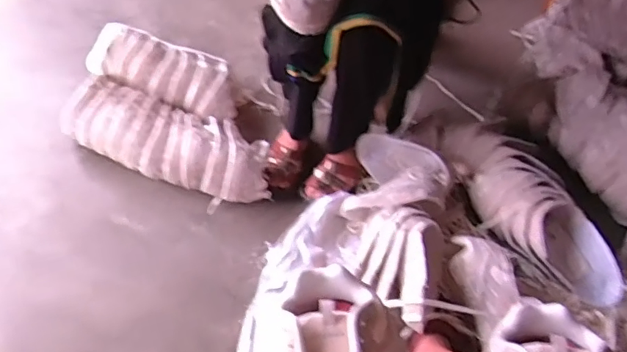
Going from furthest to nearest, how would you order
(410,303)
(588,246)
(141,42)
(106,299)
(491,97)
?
1. (491,97)
2. (141,42)
3. (588,246)
4. (106,299)
5. (410,303)

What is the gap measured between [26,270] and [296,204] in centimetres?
60.9

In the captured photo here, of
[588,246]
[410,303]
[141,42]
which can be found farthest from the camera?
[141,42]

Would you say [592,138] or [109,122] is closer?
[109,122]

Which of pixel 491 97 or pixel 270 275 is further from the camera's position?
pixel 491 97

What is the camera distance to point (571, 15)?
155.9 cm

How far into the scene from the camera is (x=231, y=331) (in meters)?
1.026

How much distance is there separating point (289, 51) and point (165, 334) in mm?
606

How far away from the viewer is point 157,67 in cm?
135.7

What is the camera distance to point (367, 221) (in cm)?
115.9

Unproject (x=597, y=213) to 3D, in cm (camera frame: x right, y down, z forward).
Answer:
(70.8, 9.4, 128.3)

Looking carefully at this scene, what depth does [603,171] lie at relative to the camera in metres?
1.380

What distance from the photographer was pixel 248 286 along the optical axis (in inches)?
43.98

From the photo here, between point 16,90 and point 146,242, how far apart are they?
0.785 metres

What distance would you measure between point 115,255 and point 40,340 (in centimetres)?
22.0

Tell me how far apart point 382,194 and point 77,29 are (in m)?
1.209

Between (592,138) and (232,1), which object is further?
(232,1)

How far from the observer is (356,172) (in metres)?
1.315

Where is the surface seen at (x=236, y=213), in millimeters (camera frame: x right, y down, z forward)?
(-187, 90, 1253)

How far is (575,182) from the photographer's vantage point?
131.4 cm

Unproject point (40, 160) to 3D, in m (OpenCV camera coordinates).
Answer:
(-0.694, -0.038, 1.308)

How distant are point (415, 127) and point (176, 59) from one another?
2.146 feet

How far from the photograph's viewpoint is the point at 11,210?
118.8 cm
